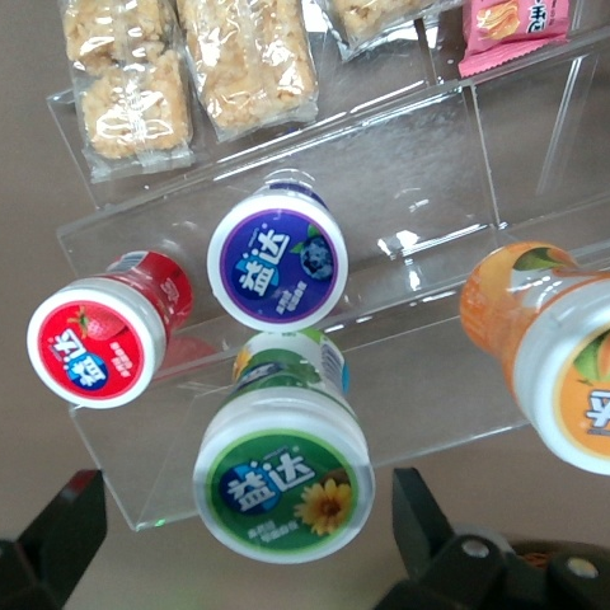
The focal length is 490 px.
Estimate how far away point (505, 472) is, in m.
0.407
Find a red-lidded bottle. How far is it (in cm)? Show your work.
Pixel: (92, 346)
Edges: (87, 279), (145, 388)
Size in pixels = √((145 − 87)² + (388 − 279)²) = 123 px
Actual size ≈ 5.2 cm
Depth = focal length × actual size ÷ size in pixels = 490 × 5.2 ÷ 123 = 20.7 cm
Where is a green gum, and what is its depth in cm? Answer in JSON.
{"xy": [281, 477], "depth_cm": 14.4}
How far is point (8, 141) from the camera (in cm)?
34.6
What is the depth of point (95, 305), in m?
0.198
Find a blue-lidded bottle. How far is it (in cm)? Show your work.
Pixel: (278, 270)
Edges: (271, 188), (283, 331)
Size in pixels = √((283 − 271)² + (331 − 188)²) = 144 px
Actual size ≈ 5.6 cm
Depth = focal length × actual size ÷ size in pixels = 490 × 5.6 ÷ 144 = 19.1 cm
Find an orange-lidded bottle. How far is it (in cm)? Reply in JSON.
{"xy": [609, 381], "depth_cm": 13.0}
